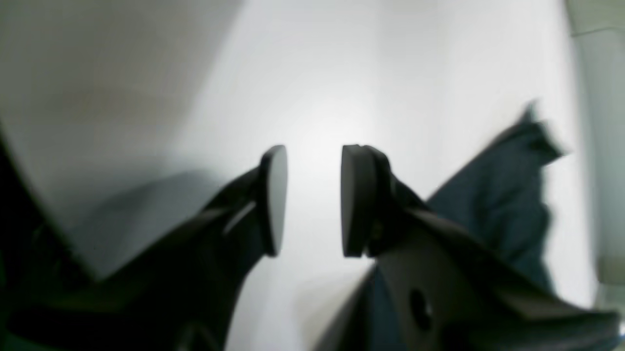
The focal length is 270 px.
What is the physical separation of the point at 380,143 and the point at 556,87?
48.9 centimetres

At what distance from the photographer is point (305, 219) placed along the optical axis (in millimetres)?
162

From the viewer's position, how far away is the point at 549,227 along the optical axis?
1.328ft

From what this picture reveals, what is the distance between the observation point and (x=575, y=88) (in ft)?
1.814

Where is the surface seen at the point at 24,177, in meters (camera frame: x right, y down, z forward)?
(-0.106, 0.000, 0.094)

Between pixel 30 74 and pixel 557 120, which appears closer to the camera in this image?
pixel 30 74

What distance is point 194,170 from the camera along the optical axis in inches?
4.99

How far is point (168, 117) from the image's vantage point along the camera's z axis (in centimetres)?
12.1

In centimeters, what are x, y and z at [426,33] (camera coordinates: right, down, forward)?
(9.9, -13.2, 24.1)

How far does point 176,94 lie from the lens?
0.123 m

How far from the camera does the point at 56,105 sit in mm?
99

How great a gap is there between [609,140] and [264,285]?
30.79 inches

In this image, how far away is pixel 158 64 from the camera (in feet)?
0.389

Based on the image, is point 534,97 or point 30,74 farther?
point 534,97

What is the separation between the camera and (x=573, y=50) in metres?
0.533

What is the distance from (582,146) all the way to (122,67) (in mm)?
798

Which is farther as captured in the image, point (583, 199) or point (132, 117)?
point (583, 199)

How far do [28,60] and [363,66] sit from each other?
0.574 ft

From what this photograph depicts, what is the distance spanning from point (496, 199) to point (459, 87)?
133 mm

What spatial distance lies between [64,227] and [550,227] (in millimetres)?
560

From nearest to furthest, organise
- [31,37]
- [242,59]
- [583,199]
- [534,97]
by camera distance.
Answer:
[31,37] → [242,59] → [534,97] → [583,199]

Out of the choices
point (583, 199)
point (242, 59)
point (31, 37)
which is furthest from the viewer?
point (583, 199)

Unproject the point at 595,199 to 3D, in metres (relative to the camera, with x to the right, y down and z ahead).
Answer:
(0.656, 0.050, 0.614)
